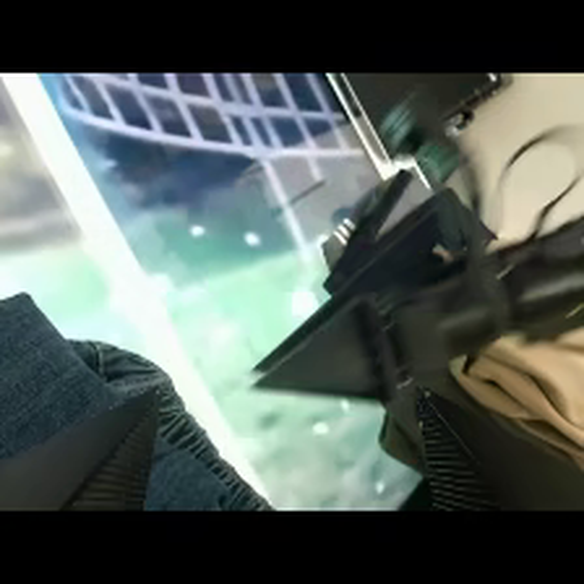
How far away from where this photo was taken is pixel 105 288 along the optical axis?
1.444 ft

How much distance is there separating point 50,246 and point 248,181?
0.24m

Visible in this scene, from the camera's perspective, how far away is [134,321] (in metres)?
0.45

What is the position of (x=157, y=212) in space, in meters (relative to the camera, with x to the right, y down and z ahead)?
(-0.093, -0.073, 0.508)

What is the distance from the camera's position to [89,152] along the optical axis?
48.4 cm

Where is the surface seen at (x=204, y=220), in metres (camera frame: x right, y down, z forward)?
(-0.059, -0.072, 0.544)

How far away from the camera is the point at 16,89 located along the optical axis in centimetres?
45.9

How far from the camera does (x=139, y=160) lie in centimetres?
51.9

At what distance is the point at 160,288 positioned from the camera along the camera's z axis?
47.6 cm

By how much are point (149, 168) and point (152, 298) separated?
124 mm

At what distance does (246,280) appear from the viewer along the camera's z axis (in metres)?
0.55

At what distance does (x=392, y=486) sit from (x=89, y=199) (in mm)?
360

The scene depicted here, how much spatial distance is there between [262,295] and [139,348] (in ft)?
0.48

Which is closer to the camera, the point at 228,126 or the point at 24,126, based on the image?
the point at 24,126

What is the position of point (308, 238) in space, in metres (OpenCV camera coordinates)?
(0.038, -0.066, 0.642)

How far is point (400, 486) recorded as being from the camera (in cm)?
57.5

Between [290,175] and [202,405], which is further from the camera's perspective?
[290,175]

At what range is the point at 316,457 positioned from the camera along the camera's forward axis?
1.698 feet

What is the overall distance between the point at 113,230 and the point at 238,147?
20.3 centimetres

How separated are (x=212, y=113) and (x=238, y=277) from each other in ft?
0.60
